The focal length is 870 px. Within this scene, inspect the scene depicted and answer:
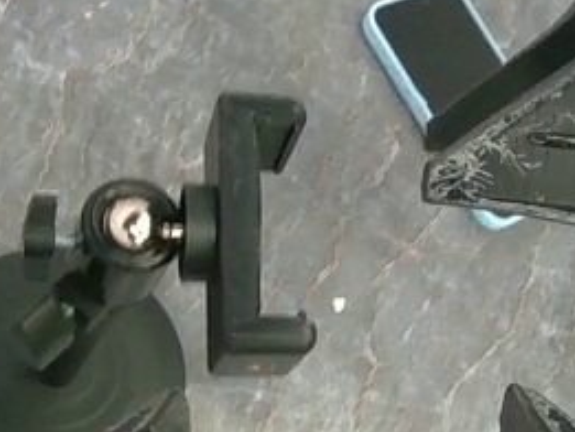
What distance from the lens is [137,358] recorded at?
1.235ft

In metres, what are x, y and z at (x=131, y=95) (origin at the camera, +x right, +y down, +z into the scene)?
(-0.077, -0.059, 0.445)

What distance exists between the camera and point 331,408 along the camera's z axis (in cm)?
41.7

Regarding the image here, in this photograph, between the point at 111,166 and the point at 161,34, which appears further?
the point at 161,34

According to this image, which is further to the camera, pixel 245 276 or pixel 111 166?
pixel 111 166

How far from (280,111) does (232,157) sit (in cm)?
2.0

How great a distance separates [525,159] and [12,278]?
225mm

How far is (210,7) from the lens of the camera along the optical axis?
48.3cm

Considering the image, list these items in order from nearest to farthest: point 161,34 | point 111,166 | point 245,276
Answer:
point 245,276 < point 111,166 < point 161,34

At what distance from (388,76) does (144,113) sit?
149 millimetres

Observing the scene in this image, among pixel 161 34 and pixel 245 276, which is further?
pixel 161 34

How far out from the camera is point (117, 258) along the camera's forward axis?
22.8cm

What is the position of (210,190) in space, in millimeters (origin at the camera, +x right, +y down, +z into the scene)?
(-20, -6, 231)

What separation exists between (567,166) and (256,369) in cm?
10.9

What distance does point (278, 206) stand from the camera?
1.476 feet

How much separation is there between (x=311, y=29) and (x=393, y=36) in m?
0.048

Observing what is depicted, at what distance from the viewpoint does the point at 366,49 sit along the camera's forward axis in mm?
511

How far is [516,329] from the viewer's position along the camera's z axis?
47.3cm

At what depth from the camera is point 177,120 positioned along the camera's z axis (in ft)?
1.472

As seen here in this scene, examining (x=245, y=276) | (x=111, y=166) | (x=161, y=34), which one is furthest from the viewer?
(x=161, y=34)

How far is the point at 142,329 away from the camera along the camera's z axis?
38.4 centimetres

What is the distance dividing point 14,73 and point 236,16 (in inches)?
4.92

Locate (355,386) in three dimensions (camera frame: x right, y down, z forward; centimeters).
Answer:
(3.4, 8.6, 42.6)
